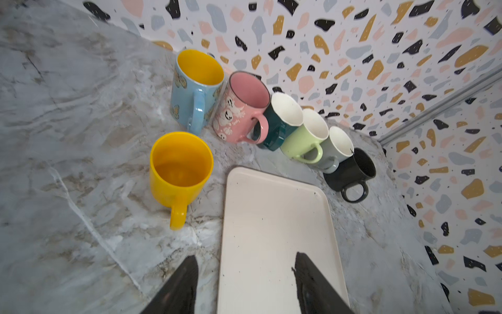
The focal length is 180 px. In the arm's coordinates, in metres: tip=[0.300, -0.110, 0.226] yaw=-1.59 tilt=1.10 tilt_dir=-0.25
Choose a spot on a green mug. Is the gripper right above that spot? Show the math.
Green mug: at (307, 136)
Where the gripper would land: (184, 281)
Error right in the image ≈ 0.203 m
Error up in the image ≈ 0.256 m
Image right, in the arm's axes = (cos(yaw), sin(yaw)) = (cos(-1.59), sin(-1.59)) = (-0.019, -1.000)
Image up, in the arm's axes = (-sin(yaw), cos(yaw)) = (1.000, -0.019)
Move = error right × image right + error up × image up = 0.203 × (-0.019, -1.000) + 0.256 × (1.000, -0.019) = (0.252, -0.208) m
Target = tip + move = (0.300, -0.110) + (0.252, -0.208) = (0.552, -0.318) m
Length of the move = √(0.252² + (-0.208)²) = 0.327 m
Lined up (within 0.02 m)? 0.327 ≥ 0.02, so no
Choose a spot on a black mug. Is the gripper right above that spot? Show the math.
Black mug: at (356, 170)
Where the gripper would land: (184, 281)
Error right in the image ≈ 0.350 m
Error up in the image ≈ 0.214 m
Image right, in the arm's axes = (cos(yaw), sin(yaw)) = (cos(-1.59), sin(-1.59)) = (-0.019, -1.000)
Image up, in the arm's axes = (-sin(yaw), cos(yaw)) = (1.000, -0.019)
Move = error right × image right + error up × image up = 0.350 × (-0.019, -1.000) + 0.214 × (1.000, -0.019) = (0.207, -0.354) m
Target = tip + move = (0.300, -0.110) + (0.207, -0.354) = (0.507, -0.464) m
Length of the move = √(0.207² + (-0.354)²) = 0.410 m
Lined up (within 0.02 m)? 0.410 ≥ 0.02, so no
